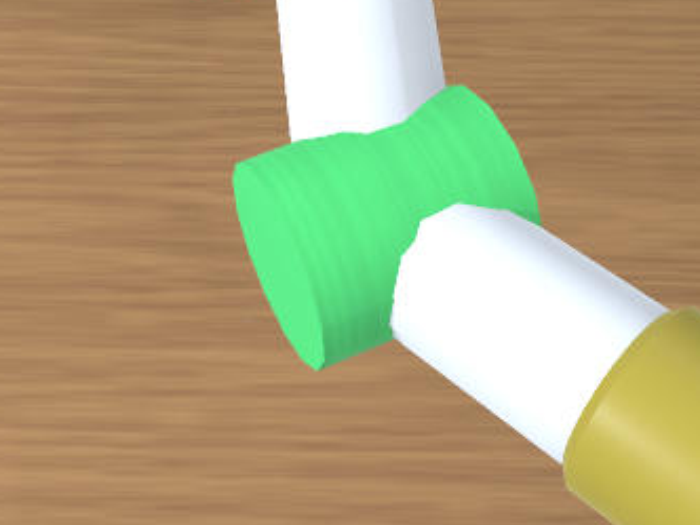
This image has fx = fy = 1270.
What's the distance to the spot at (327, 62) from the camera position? 31.0 cm
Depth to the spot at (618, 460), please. 26.4 cm
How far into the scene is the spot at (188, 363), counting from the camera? 56.9 cm
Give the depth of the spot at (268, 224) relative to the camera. 30.1 cm
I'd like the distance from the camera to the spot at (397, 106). 30.5 cm
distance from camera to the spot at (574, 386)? 27.2 cm
